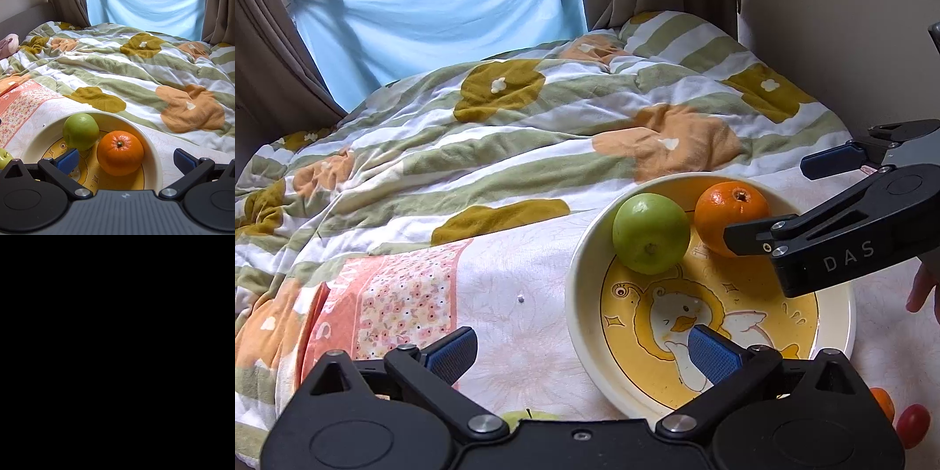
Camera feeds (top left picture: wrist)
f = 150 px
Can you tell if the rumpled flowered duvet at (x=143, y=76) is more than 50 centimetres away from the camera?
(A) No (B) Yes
B
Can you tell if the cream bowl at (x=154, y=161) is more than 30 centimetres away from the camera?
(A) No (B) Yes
A
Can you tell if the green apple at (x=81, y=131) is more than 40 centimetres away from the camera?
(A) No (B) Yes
A
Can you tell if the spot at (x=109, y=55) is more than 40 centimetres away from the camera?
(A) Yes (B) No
A
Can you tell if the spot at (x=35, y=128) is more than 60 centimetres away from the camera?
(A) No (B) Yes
A
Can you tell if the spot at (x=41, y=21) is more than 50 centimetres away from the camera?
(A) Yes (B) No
A
